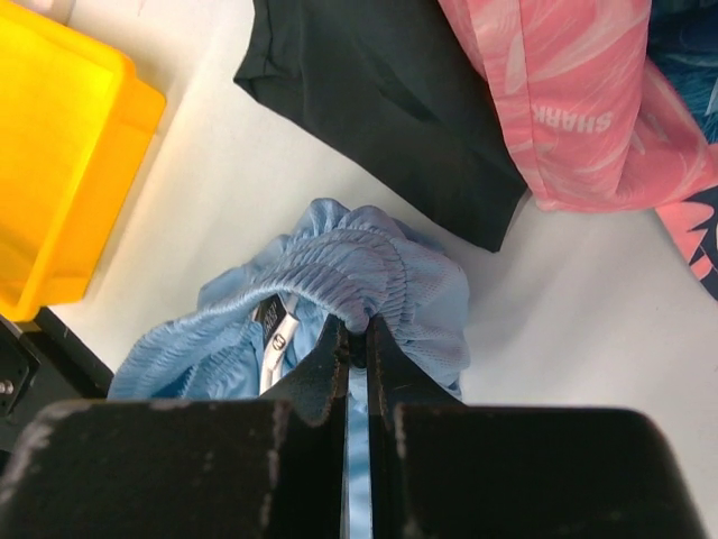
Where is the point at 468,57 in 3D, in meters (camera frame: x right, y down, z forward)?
(0.039, -0.080, 0.163)

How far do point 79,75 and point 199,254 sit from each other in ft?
0.806

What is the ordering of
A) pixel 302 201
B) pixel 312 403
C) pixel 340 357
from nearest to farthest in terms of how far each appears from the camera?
1. pixel 312 403
2. pixel 340 357
3. pixel 302 201

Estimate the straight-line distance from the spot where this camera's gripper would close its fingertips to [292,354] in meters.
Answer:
0.097

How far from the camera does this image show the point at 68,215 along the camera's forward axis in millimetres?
363

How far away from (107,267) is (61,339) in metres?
0.101

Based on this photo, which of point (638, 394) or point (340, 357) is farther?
point (638, 394)

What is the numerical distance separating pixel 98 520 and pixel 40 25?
0.506m

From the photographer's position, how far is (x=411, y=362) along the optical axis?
10.0 cm

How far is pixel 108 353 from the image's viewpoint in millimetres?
417

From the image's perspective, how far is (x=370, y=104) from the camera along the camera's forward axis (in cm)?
32.6

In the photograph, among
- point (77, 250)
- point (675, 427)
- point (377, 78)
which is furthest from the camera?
point (77, 250)

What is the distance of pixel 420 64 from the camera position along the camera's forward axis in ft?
0.523

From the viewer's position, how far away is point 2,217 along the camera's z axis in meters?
0.476

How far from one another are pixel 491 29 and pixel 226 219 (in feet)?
1.003

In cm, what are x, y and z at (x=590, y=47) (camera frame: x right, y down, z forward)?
(5.9, -5.8, 11.3)

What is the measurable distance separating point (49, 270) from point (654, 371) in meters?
0.462

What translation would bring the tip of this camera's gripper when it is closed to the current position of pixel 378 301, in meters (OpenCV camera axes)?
(0.007, -0.006, 0.009)

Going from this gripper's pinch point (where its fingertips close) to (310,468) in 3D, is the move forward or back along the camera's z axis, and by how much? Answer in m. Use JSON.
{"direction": "back", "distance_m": 0.098}

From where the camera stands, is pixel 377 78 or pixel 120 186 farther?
pixel 120 186

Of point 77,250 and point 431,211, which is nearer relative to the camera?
point 431,211

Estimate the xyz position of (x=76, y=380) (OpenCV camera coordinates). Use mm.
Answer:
(-287, 108, 434)

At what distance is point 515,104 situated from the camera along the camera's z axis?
0.144 meters

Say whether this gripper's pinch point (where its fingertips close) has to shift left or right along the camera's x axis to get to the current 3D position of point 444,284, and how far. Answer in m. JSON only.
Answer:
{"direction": "right", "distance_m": 0.039}

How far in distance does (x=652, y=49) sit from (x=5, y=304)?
1.697ft

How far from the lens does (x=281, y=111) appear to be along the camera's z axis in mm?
362

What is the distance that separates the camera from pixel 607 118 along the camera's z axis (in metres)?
0.137
